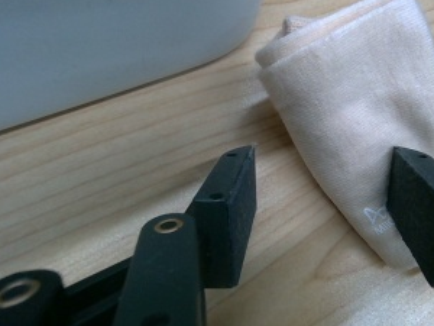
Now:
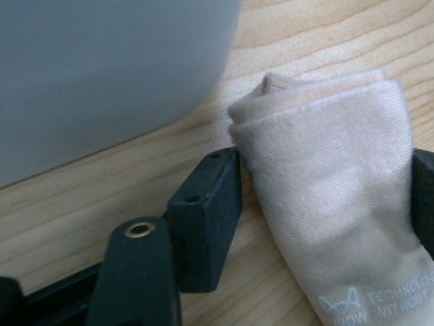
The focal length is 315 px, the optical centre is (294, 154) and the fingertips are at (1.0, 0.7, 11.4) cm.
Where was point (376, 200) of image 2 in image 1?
[409, 115]
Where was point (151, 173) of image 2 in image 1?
[194, 104]
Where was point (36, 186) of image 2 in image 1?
[100, 110]
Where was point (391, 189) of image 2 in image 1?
[422, 103]
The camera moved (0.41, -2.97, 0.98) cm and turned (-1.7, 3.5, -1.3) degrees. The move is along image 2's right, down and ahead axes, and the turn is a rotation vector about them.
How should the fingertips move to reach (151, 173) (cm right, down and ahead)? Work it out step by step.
Match in image 1: (194, 104)
Lens distortion: small
Without the rotation = (194, 104) rotated by (1.7, -3.5, 1.3) degrees = (173, 91)
Parallax in y = 91 − 173 = -82 px
Pixels from centre = 91 − 154 = -63 px
Depth = (focal length × move down − pixels from centre × move ahead) ÷ parallax = (315 × (-2.97) − (-63) × 0.98) ÷ (-82) = (-935.55 − (-61.74)) ÷ (-82) = -873.81 ÷ (-82) = 10.7 cm
Right of the camera = (x − centre x) × depth ÷ focal length = (151 − 294) × 10.7 ÷ 315 = -4.9 cm
Down from the camera = (y − centre y) × depth ÷ focal length = (173 − 154) × 10.7 ÷ 315 = 0.6 cm
Offset = (right, down, depth) − fingertips = (-4.9, 0.6, 10.7) − (1.0, 0.7, 11.4) = (-5.9, -0.1, -0.7) cm
Between the fingers? no
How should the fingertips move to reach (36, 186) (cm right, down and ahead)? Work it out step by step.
Match in image 1: (100, 110)
Lens distortion: small
Without the rotation = (100, 110) rotated by (1.7, -3.5, 1.3) degrees = (73, 94)
Parallax in y = 94 − 186 = -92 px
Pixels from centre = 94 − 154 = -60 px
Depth = (focal length × move down − pixels from centre × move ahead) ÷ parallax = (315 × (-2.97) − (-60) × 0.98) ÷ (-92) = (-935.55 − (-58.8)) ÷ (-92) = -876.75 ÷ (-92) = 9.5 cm
Right of the camera = (x − centre x) × depth ÷ focal length = (36 − 294) × 9.5 ÷ 315 = -7.8 cm
Down from the camera = (y − centre y) × depth ÷ focal length = (186 − 154) × 9.5 ÷ 315 = 1.0 cm
Offset = (right, down, depth) − fingertips = (-7.8, 1.0, 9.5) − (1.0, 0.7, 11.4) = (-8.8, 0.3, -1.9) cm
Between the fingers? no
